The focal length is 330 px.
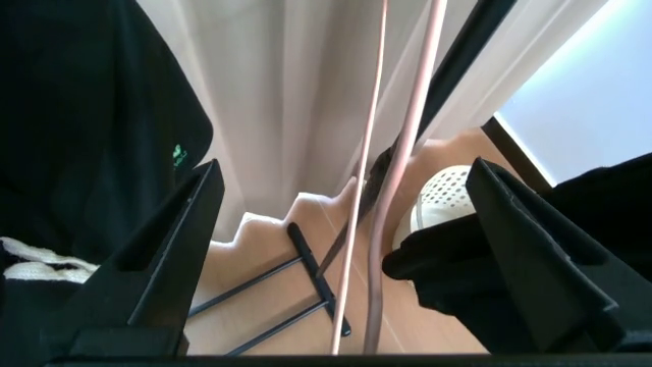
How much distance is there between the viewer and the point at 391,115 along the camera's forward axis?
95.0cm

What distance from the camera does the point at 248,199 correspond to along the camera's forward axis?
1.059m

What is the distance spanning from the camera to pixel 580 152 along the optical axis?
115.7cm

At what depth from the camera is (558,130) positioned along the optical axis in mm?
1197

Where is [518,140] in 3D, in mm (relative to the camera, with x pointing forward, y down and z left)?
(1357, -171, -796)

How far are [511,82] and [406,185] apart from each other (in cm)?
52.4

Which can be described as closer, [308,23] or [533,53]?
[308,23]

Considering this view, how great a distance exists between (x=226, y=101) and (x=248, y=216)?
674mm

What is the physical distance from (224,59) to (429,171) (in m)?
1.065

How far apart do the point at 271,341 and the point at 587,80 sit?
4.261ft

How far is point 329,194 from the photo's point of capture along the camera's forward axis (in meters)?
1.273

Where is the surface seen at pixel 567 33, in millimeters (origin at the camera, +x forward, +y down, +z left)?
(988, -444, -730)

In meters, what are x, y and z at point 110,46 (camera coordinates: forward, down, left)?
(0.269, -0.110, 0.173)

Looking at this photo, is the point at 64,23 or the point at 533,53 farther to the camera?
the point at 533,53

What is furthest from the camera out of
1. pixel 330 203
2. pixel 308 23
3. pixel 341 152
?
pixel 330 203

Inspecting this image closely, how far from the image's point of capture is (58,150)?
252 millimetres

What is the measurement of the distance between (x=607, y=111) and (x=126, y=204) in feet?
4.316

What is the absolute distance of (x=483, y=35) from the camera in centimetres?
21.8

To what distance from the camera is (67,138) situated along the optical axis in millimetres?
257

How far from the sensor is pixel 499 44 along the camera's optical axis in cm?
88.8

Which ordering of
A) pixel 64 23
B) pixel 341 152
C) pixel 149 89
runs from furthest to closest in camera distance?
pixel 341 152
pixel 149 89
pixel 64 23

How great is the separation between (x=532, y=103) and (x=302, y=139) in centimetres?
92.8

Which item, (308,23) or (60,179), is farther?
(308,23)
